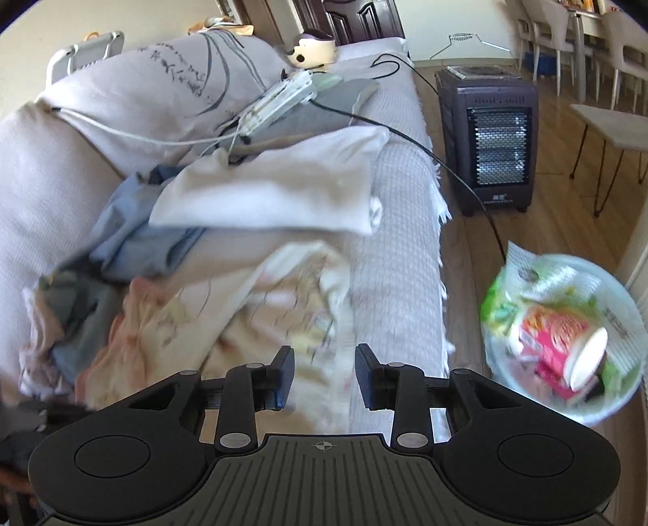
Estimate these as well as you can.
[request] Where in the image can you see the pale sofa?
[reply] (397, 251)
[request] Which one is closer up, the point at (110, 183) or the dark heater?
[reply] point at (110, 183)
[request] What's the z-distance of the folded white garment @ (275, 190) from the camera (cm)?
[reply] 31.6
